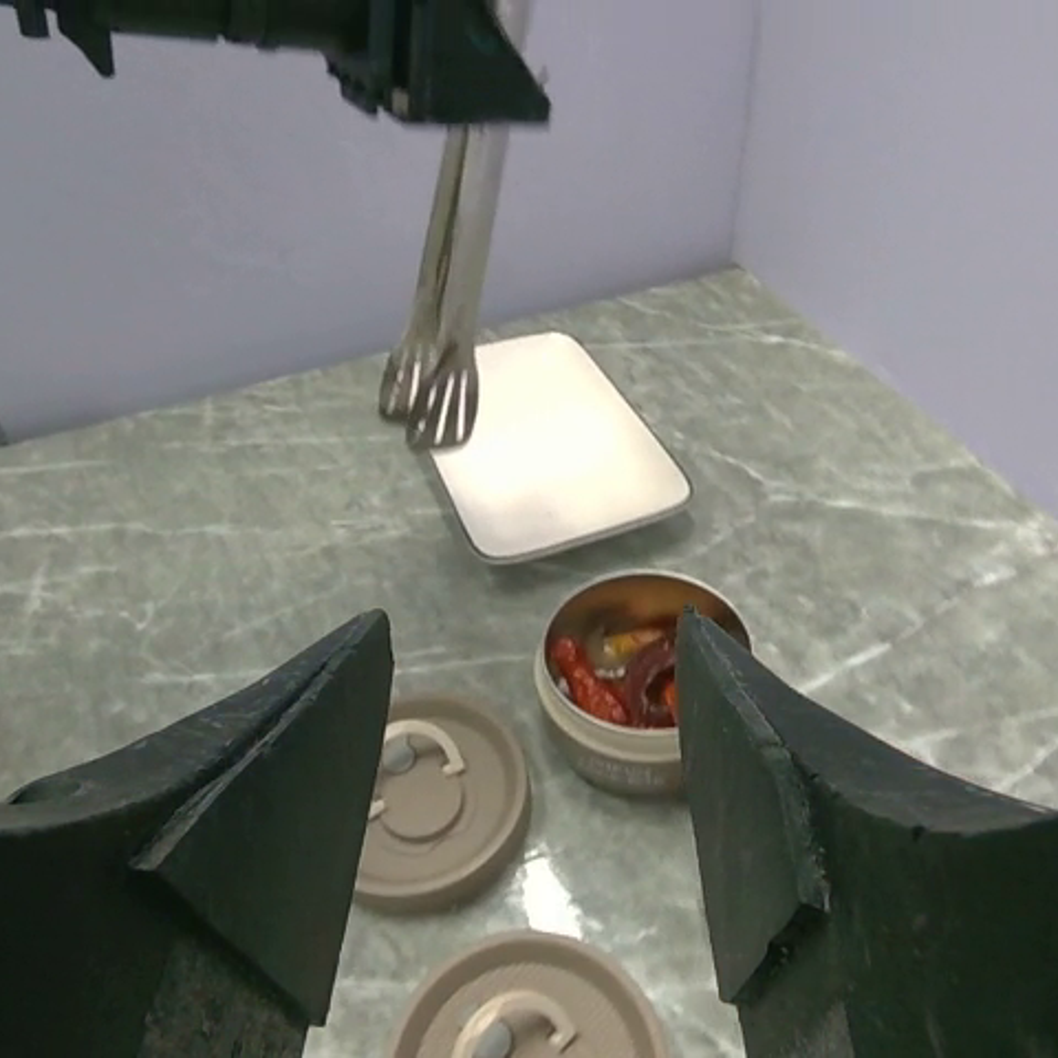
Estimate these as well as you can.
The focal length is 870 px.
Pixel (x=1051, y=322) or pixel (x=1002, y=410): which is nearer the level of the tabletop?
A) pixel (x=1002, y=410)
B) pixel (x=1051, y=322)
A) pixel (x=1002, y=410)
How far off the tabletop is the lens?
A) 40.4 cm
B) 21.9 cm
A) 40.4 cm
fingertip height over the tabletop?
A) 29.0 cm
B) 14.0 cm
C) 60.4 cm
A) 29.0 cm
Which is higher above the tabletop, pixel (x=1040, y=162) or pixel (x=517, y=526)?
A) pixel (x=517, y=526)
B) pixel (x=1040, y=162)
B) pixel (x=1040, y=162)
